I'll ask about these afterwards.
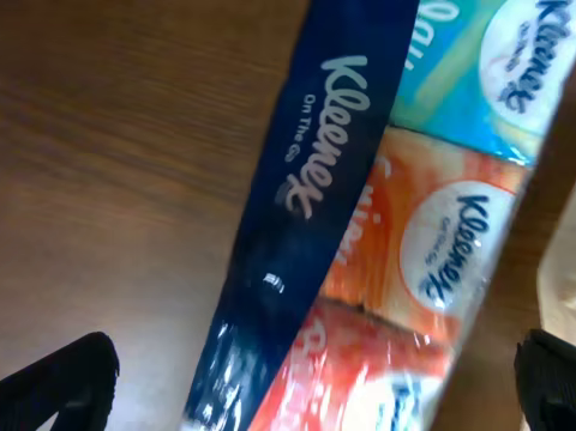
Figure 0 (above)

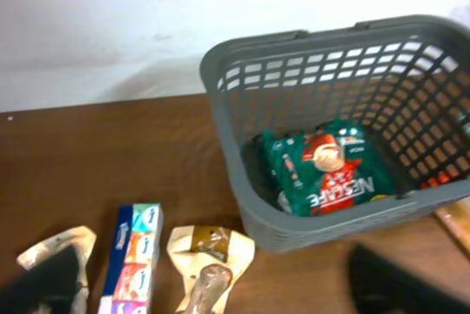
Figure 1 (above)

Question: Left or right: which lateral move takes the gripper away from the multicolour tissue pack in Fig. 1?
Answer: right

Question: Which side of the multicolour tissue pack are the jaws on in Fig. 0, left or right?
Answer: left

